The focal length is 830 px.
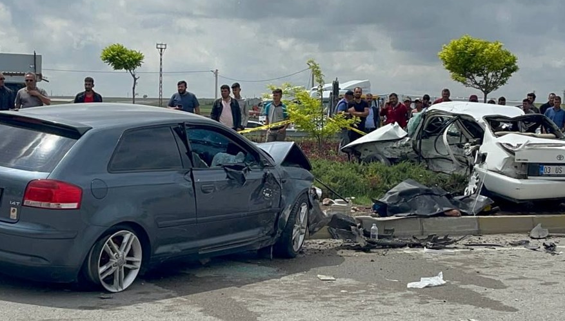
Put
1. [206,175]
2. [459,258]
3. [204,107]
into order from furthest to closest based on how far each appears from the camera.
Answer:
[204,107] → [459,258] → [206,175]

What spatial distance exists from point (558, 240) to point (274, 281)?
4730mm

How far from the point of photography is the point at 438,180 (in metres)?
12.6

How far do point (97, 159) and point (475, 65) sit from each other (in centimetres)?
3823

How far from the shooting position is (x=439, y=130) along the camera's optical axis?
1341cm

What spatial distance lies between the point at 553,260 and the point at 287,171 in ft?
10.3

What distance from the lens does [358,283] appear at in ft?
24.8

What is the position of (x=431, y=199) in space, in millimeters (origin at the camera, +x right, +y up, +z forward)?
(1963, -513, 10821)

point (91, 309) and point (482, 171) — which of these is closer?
point (91, 309)

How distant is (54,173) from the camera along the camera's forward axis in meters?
6.26

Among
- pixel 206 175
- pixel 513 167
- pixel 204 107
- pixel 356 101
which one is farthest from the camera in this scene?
pixel 204 107

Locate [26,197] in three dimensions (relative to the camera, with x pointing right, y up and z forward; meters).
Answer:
(-1.91, -0.28, 6.20)

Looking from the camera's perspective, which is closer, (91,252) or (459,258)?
(91,252)

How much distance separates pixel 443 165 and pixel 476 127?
3.20 ft

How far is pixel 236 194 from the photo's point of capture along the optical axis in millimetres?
7701

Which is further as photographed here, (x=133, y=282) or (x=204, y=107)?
(x=204, y=107)

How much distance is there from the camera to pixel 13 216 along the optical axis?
624cm

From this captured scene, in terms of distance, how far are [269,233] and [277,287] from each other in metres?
1.05

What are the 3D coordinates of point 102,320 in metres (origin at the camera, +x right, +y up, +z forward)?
(-1.27, -1.13, 5.88)

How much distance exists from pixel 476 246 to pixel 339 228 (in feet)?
5.43

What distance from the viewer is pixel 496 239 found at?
10.5 meters

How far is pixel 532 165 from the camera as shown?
36.7 ft

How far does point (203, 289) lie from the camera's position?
7.04 meters
